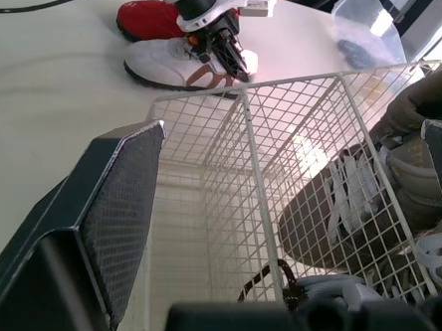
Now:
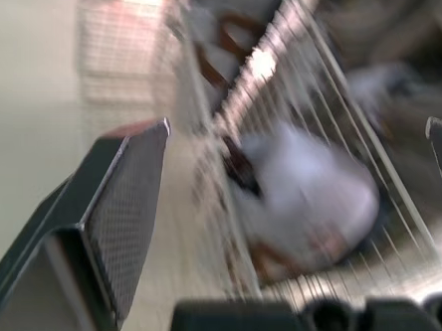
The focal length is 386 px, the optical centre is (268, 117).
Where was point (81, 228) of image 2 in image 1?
on the gripper
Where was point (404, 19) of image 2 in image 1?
out of view
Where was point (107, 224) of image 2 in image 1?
on the gripper
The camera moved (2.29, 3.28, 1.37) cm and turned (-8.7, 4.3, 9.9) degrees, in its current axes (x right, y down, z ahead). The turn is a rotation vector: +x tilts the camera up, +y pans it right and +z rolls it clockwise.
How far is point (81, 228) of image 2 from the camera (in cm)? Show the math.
In image 1: it moves with the camera, so can't triangulate
Estimated depth ≈ 6.0 cm
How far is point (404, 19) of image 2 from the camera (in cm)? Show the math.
In image 1: out of view, so can't triangulate
Estimated depth ≈ 18.1 cm
